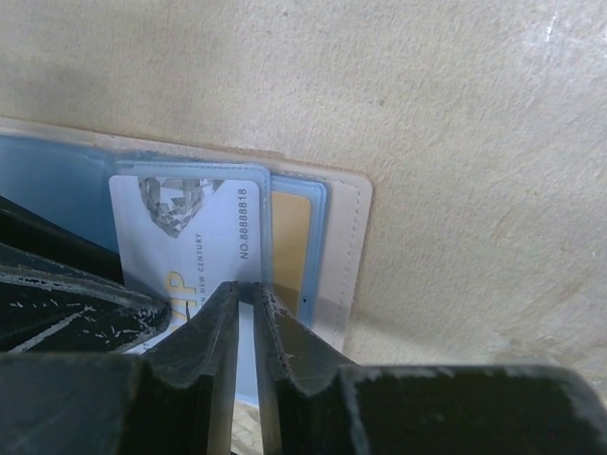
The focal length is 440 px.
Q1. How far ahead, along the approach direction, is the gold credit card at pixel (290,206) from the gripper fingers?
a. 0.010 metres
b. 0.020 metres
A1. b

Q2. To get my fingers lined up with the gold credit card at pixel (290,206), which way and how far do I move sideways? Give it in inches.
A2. 0.6 inches right

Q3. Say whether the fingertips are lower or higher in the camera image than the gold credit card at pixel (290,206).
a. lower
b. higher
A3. a

